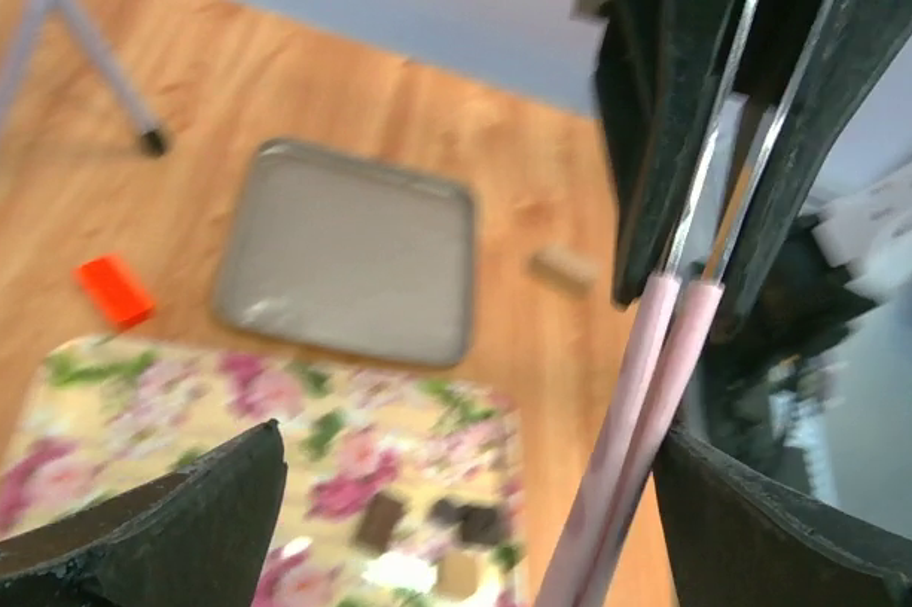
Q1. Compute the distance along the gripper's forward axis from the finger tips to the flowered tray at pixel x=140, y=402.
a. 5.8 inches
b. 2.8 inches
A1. a

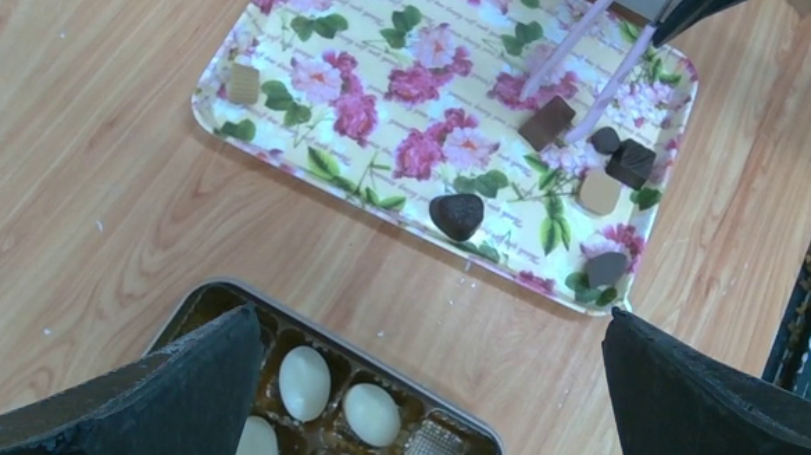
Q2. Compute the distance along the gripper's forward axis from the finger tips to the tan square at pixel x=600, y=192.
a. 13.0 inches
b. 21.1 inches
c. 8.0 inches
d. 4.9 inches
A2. c

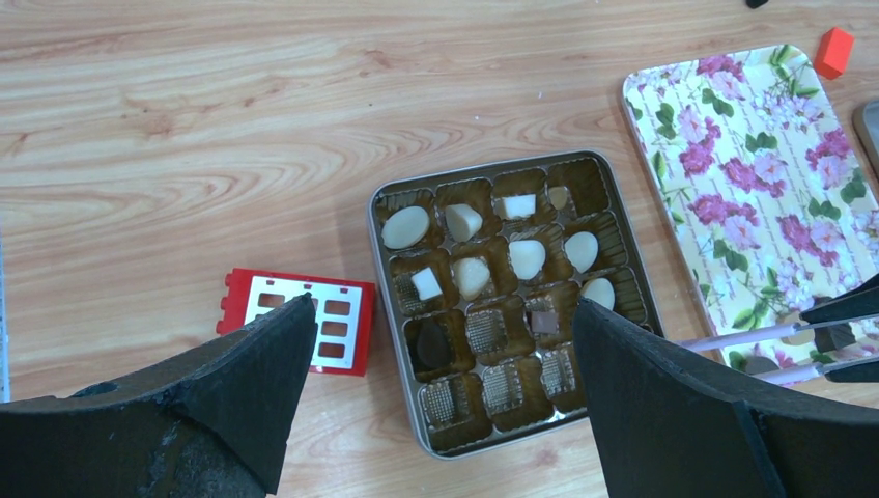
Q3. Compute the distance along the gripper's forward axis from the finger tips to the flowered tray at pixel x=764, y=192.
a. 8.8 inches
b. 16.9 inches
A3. a

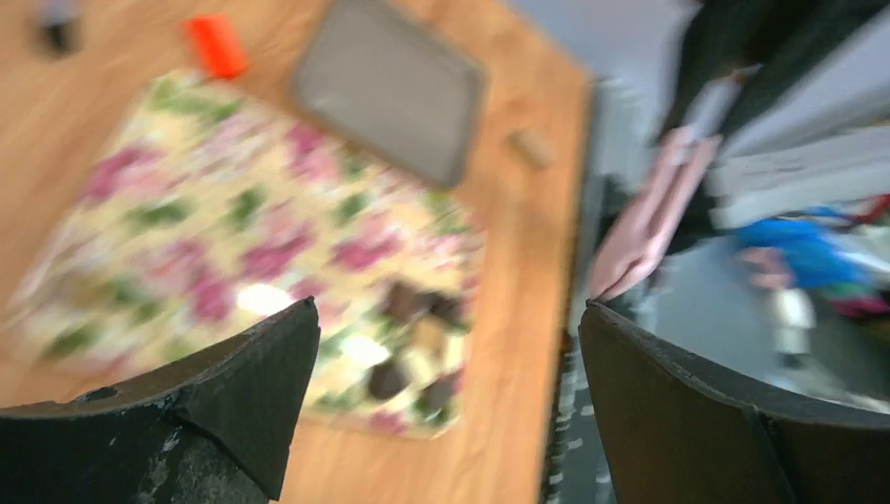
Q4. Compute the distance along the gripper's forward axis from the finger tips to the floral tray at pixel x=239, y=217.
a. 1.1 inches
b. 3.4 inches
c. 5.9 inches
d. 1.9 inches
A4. c

